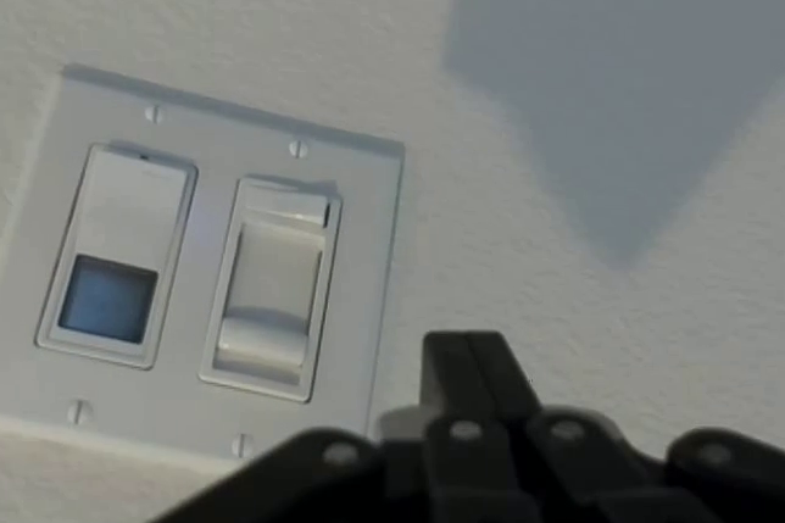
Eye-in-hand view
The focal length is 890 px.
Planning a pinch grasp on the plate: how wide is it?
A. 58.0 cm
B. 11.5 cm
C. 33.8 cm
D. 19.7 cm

B

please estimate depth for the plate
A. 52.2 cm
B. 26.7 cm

B

